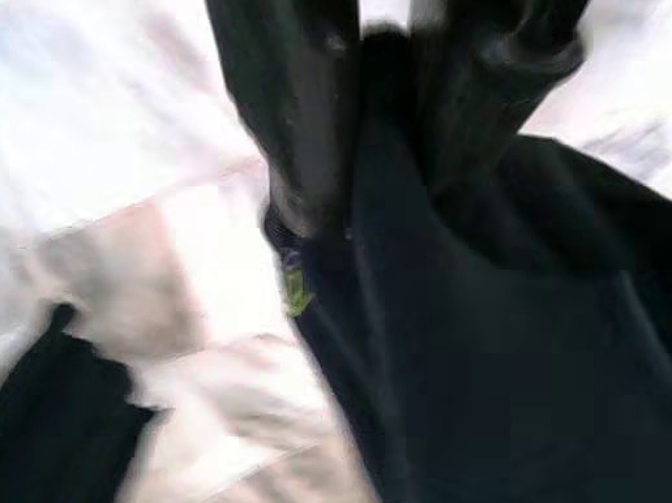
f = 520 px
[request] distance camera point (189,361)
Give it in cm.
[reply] Roughly 104.7 centimetres.
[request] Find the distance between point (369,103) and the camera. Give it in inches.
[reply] Roughly 2.9 inches.
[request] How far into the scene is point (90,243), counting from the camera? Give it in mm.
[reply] Roughly 909 millimetres.
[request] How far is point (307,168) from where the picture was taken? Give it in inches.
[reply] Roughly 2.7 inches.
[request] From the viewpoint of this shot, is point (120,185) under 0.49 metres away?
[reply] Nope.
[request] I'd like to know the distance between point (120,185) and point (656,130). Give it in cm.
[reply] Roughly 82.0 centimetres.
